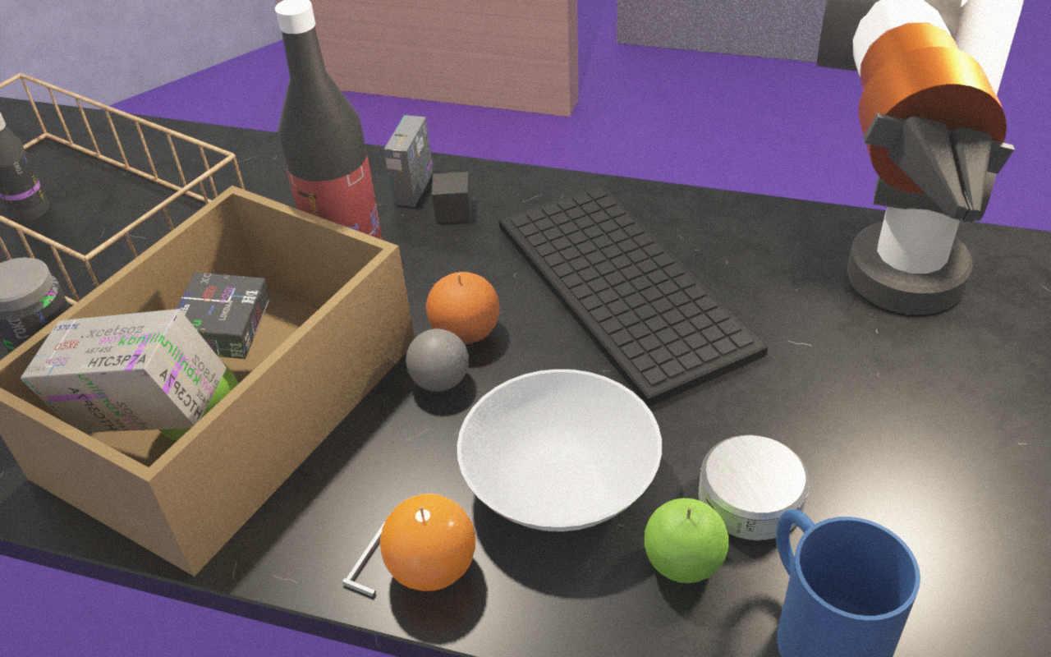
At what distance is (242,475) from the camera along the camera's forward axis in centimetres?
81.9

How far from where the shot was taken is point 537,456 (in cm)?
87.4

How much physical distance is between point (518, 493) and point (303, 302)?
1.089 ft

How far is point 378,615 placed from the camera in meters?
0.774

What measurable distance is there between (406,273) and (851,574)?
53.9cm

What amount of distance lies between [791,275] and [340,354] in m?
0.461

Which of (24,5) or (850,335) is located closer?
(850,335)

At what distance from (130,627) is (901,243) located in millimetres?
1458

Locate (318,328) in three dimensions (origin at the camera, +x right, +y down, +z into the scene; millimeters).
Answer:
(-170, 0, 843)

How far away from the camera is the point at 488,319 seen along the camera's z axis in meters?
0.952

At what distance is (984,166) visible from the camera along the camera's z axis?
63.2cm

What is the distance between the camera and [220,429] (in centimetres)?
77.6

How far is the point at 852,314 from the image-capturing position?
987mm

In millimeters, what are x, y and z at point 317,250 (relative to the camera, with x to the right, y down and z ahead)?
(-196, -73, 963)

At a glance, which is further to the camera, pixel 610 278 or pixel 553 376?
pixel 610 278

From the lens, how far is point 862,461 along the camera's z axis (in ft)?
2.813

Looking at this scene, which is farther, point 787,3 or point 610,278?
point 787,3

